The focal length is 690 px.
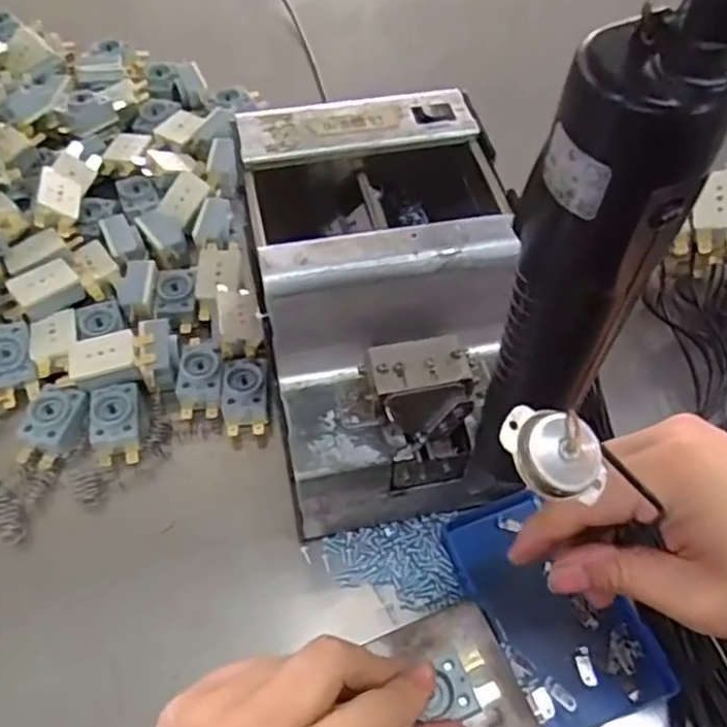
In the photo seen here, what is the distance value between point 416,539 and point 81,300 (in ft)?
0.849

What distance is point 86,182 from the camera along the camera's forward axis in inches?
19.73

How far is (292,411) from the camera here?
0.327m

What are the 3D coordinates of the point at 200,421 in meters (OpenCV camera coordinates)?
(-0.097, 0.034, 0.412)

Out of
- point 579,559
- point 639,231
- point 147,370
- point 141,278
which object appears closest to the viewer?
point 639,231

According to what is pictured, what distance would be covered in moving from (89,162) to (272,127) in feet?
0.735

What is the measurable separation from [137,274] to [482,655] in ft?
1.015

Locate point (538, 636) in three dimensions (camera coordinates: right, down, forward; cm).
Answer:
(8.6, 13.4, 33.8)

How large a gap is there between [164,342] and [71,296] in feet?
0.242

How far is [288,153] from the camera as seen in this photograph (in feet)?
1.109

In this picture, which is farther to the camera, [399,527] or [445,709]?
[399,527]

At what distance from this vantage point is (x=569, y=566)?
11.01 inches

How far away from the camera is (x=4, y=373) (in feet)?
1.358

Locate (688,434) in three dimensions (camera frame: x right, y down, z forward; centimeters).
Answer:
(12.0, 2.6, 25.6)

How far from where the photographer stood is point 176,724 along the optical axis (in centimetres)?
25.5

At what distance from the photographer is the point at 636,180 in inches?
6.41

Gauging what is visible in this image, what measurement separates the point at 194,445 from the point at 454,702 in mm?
203

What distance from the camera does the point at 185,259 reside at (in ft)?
1.550

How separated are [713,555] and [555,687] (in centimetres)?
12.5

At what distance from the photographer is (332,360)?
34.1 cm

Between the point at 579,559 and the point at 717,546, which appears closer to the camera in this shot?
the point at 717,546

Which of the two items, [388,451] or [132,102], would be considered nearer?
[388,451]

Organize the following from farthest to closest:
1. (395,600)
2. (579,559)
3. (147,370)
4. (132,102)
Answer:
(132,102), (147,370), (395,600), (579,559)
